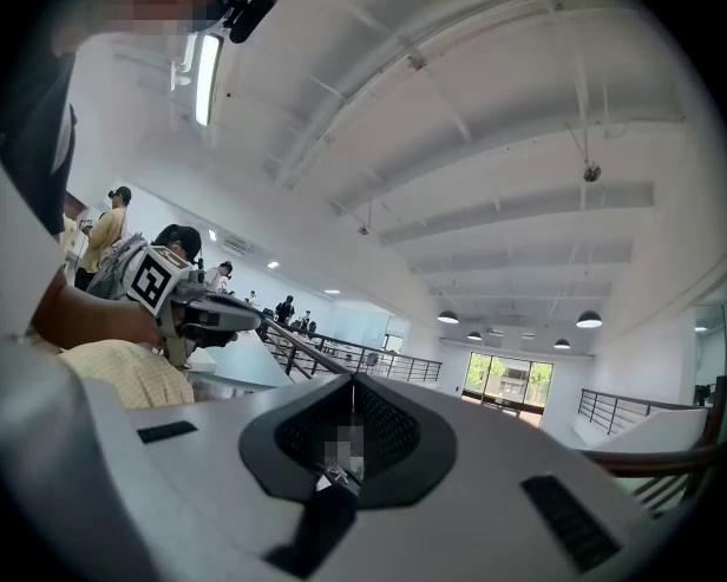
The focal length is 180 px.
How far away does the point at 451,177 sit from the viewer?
7.903 feet

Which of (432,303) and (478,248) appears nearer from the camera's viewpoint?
(478,248)

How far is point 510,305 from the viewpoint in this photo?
202.36 inches

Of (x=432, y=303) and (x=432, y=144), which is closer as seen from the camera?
(x=432, y=144)

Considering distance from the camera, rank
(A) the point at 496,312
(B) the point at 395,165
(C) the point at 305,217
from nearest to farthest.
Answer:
(B) the point at 395,165
(C) the point at 305,217
(A) the point at 496,312

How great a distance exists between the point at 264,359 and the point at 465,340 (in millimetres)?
7502

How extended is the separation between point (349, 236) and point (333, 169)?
1.709 m

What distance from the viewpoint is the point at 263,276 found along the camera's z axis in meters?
7.354

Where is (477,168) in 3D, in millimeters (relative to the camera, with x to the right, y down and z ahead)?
(1704, -1813, 2072)

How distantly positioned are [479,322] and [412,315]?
3.068 m

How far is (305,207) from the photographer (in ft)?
11.399

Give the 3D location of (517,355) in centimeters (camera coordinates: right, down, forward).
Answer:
(585.3, 248.0, 536.1)

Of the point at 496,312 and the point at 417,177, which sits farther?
the point at 496,312

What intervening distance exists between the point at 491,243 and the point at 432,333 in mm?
4773

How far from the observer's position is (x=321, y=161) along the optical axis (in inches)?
103.95

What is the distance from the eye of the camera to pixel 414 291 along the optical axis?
19.805 feet

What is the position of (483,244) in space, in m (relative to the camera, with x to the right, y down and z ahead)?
(2.806, -1.065, 3.659)

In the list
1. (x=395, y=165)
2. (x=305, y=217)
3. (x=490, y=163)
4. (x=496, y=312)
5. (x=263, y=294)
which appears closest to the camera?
(x=490, y=163)

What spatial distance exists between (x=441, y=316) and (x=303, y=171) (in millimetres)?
4449

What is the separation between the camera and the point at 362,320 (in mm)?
6967

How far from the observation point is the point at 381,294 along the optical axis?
203.77 inches

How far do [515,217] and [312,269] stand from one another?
13.807ft

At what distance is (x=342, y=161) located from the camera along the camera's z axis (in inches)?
101.40
